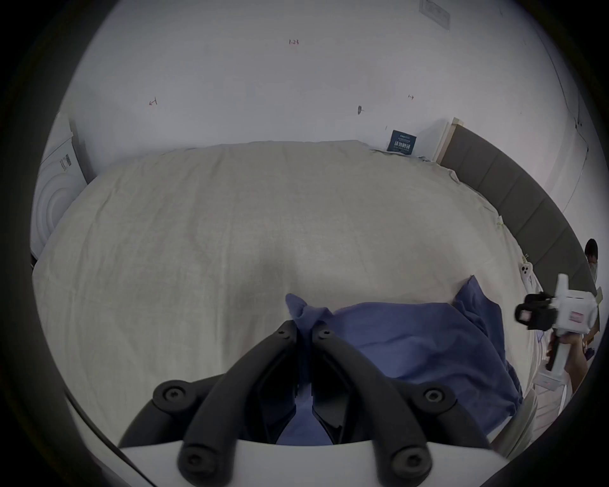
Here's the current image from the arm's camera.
### From where this photo was taken, how far away is the point at x=327, y=280? Answer in millimeters. A rough figure will do.
Roughly 270mm

### depth of the point at x=291, y=106
Answer in millimeters. A rough figure will do.
Roughly 639mm

### Could you figure out which of the point at x=451, y=286 and the point at x=413, y=121 is farther away?
The point at x=413, y=121

### Give me the depth of the point at x=223, y=175. Answer in millimeters. A rough figure will do.
Roughly 443mm

